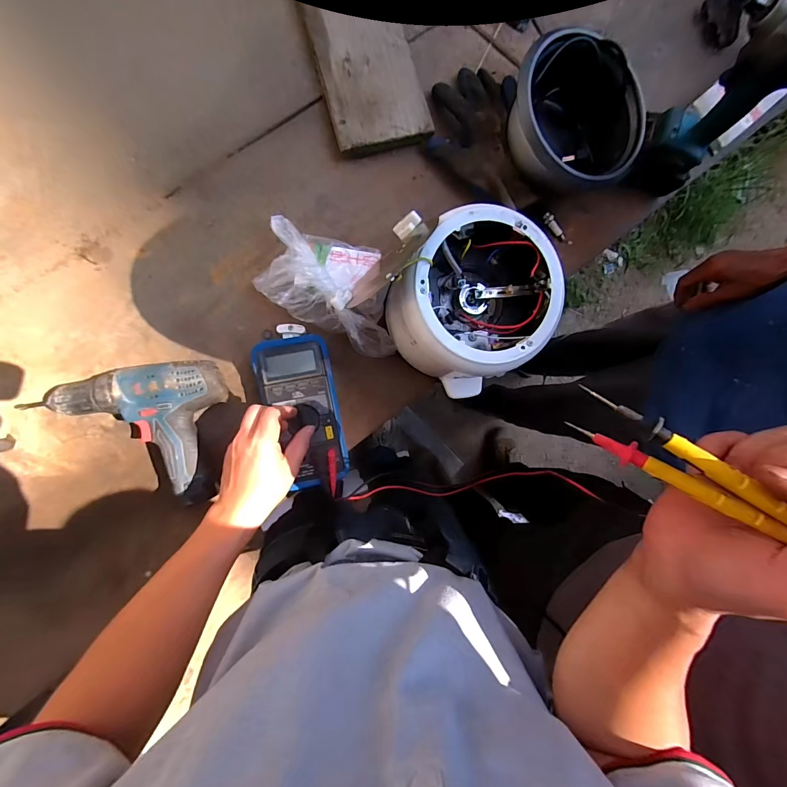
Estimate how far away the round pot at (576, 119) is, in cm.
51.7
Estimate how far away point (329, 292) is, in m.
0.439
